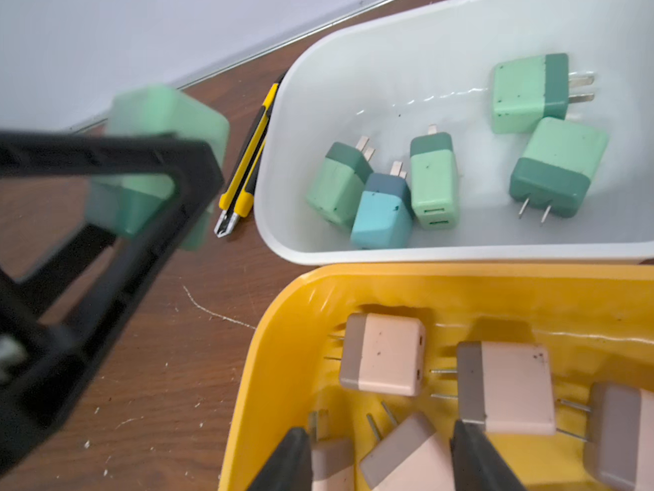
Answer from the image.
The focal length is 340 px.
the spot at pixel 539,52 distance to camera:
20.7 cm
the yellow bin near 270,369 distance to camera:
19.1 cm
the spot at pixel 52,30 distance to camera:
41.2 cm
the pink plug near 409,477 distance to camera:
16.1 cm
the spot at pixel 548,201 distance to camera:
19.0 cm
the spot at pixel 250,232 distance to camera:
32.2 cm
